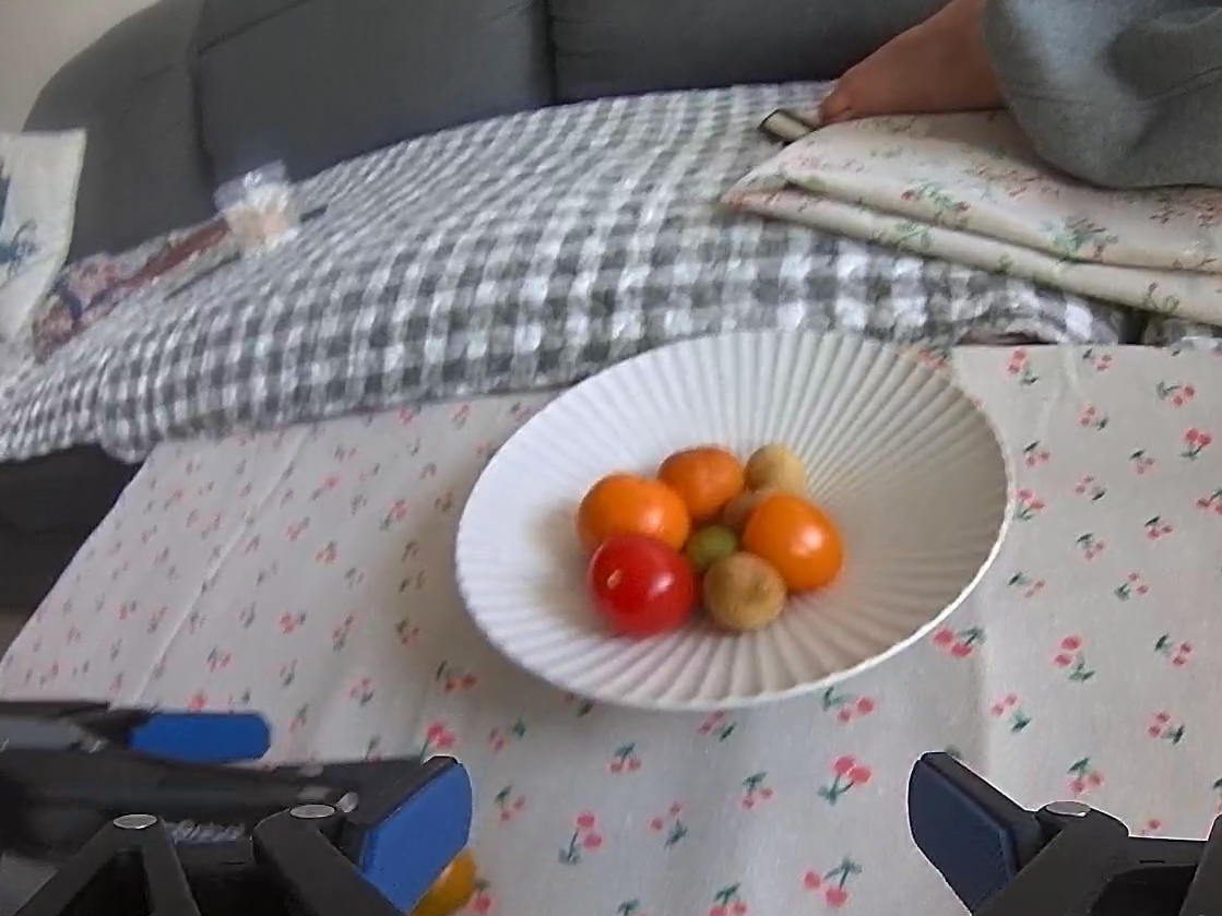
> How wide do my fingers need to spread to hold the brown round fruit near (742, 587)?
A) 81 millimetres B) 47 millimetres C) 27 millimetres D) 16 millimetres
C
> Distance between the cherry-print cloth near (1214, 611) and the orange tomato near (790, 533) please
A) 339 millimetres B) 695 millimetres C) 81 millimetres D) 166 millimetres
D
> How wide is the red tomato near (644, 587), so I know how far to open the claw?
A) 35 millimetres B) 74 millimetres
A
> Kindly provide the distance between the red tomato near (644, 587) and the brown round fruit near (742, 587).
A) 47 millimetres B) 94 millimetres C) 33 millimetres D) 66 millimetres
C
